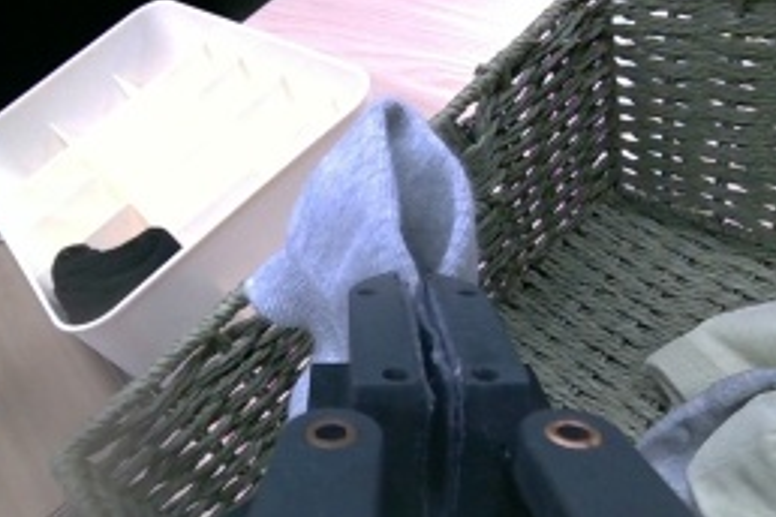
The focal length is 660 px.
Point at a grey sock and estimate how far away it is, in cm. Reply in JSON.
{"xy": [380, 214], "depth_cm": 13.6}
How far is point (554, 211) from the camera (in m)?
0.298
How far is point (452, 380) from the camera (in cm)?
8.4
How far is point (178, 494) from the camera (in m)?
0.227
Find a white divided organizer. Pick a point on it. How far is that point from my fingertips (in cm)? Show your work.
Where the fingertips would meet: at (405, 324), depth ≈ 11.2 cm
White divided organizer: at (154, 124), depth ≈ 47.0 cm
Ahead = object depth − fingertip depth = 47.0 − 11.2 = 35.8 cm
Right of the fingertips ≈ -15.2 cm
Down from the fingertips ≈ -12.3 cm
Straight-line distance = √(ahead² + right² + down²) = √(35.8² + (-15.2)² + (-12.3)²) = 40.8 cm
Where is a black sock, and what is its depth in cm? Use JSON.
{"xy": [109, 266], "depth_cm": 30.9}
